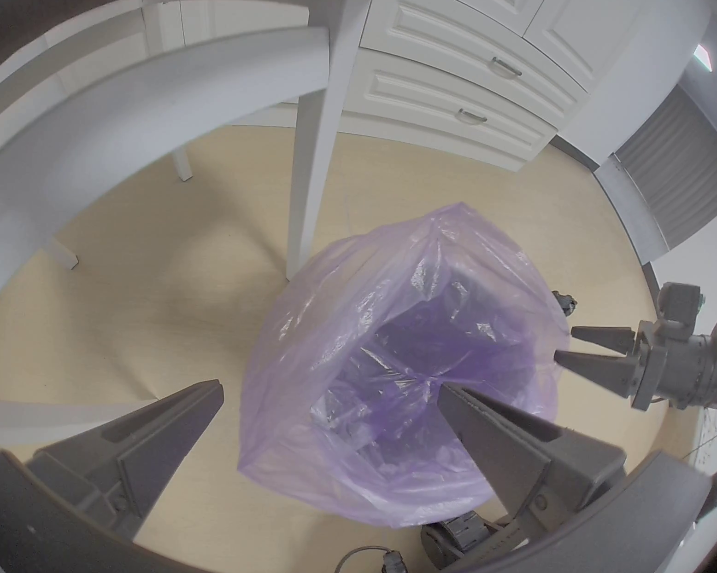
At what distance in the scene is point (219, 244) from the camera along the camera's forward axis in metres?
0.41

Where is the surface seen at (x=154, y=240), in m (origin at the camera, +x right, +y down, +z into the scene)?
(-0.410, -0.089, 0.371)

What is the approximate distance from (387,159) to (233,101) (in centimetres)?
64.5

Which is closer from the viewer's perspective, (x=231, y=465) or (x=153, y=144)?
(x=153, y=144)

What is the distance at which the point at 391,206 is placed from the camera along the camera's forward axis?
1.877 feet

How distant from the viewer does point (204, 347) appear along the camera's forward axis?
0.34m

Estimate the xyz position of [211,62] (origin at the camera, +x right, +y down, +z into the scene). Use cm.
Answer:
(-5.6, -8.9, 5.9)

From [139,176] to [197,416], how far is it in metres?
0.66

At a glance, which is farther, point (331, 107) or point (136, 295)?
point (136, 295)

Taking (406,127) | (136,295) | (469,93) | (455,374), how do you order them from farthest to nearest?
1. (406,127)
2. (469,93)
3. (136,295)
4. (455,374)

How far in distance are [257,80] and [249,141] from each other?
584 mm

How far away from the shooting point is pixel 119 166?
0.181ft

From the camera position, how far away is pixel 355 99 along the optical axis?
0.53 meters

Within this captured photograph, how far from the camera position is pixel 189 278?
372 mm

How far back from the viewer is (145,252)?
14.06 inches

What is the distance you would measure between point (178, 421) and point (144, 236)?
0.51m

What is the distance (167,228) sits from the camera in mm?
387

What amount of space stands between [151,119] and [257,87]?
2.12 inches

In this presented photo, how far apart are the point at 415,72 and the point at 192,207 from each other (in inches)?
24.92

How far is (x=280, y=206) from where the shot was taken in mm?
482

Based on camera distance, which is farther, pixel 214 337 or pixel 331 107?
pixel 214 337

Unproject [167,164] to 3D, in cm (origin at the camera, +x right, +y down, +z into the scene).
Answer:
(-47.4, -30.2, 43.4)

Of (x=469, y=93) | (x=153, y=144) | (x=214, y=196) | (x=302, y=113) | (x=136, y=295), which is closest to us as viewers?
(x=153, y=144)
